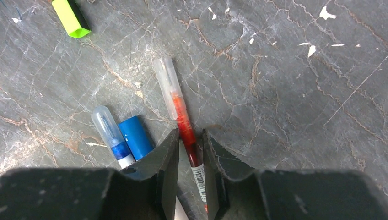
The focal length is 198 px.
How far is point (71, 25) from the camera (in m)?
0.136
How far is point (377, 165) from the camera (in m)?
0.146
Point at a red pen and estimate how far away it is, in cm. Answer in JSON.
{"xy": [180, 117], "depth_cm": 14.6}
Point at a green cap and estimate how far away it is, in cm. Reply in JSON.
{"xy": [71, 18], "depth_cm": 13.5}
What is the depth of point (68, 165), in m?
0.167
